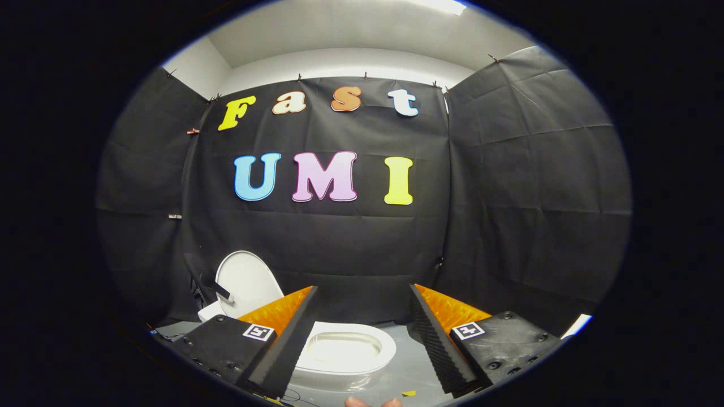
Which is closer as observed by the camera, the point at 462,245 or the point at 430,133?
the point at 462,245

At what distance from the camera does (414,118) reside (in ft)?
3.425

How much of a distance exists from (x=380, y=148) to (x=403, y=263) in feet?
2.566

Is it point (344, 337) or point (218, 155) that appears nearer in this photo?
point (344, 337)

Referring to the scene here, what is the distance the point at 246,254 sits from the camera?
49.7cm

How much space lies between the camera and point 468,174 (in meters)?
0.910

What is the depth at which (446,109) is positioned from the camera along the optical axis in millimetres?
1052

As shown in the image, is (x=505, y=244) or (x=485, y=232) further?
(x=485, y=232)

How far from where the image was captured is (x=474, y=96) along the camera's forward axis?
77.6cm

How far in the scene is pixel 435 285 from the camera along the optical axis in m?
1.049

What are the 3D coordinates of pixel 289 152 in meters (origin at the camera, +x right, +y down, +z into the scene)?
(-0.458, -0.367, 0.967)

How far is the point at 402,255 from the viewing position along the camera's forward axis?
101.0 cm

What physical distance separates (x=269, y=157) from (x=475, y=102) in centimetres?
133.5

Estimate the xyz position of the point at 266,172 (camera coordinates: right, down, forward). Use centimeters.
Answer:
(-60.0, -23.0, 94.7)

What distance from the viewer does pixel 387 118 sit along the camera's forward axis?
1.024 m

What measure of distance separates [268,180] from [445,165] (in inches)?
42.31

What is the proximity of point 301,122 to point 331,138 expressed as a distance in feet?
0.823
